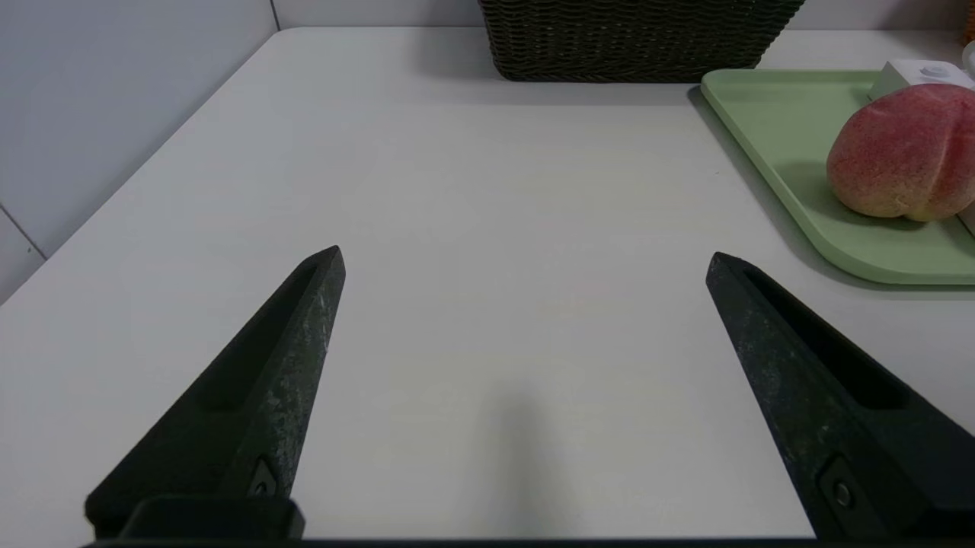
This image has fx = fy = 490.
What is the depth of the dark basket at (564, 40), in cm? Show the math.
Real size ≈ 23.5 cm
Edges: (490, 41), (772, 41)
Size in the image = 772 - 490 = 282 px
Distance = focal length × real size / size in the image = 490 × 23.5 / 282 = 40.8 cm
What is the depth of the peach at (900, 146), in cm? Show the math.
Real size ≈ 6.7 cm
Edges: (900, 90), (900, 215)
Size in the image = 215 - 90 = 125 px
Distance = focal length × real size / size in the image = 490 × 6.7 / 125 = 26.3 cm
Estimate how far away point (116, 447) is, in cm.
18.7
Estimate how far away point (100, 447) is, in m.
0.187
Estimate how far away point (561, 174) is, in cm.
32.7
